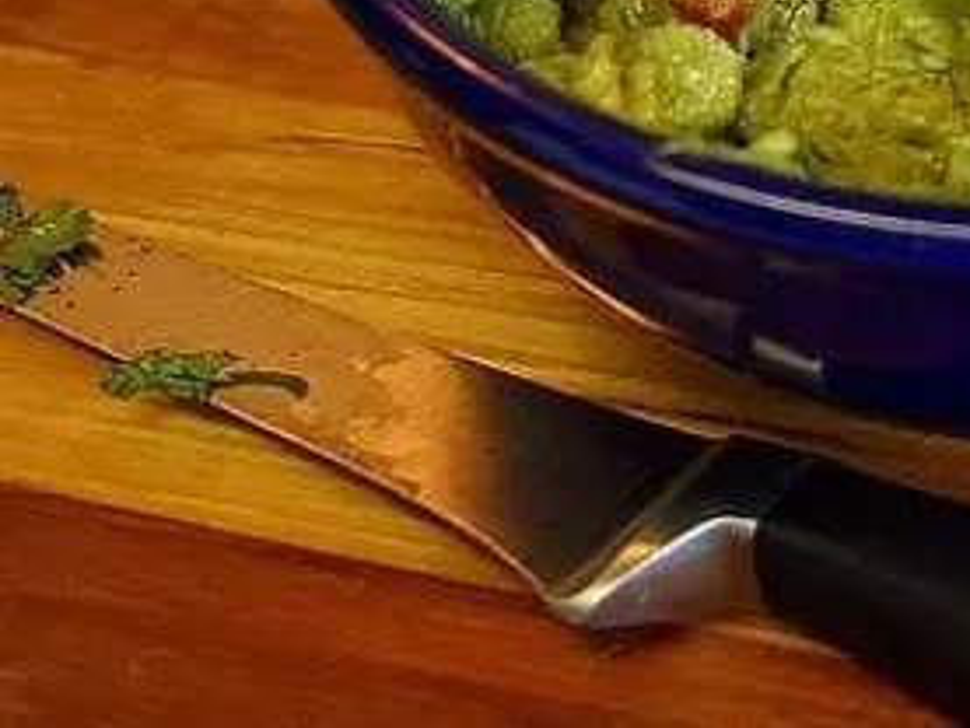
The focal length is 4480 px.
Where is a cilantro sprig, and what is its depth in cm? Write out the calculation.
Pixel: (190, 376)
Endpoints: (103, 376), (309, 386)
Apparent size = √((309 - 103)² + (386 - 376)²) = 206 px
Real size ≈ 2.5 cm
Depth = focal length × real size / apparent size = 4480 × 2.5 / 206 = 54.4 cm
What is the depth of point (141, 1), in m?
0.622
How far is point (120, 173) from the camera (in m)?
0.589
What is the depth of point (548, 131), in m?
0.489
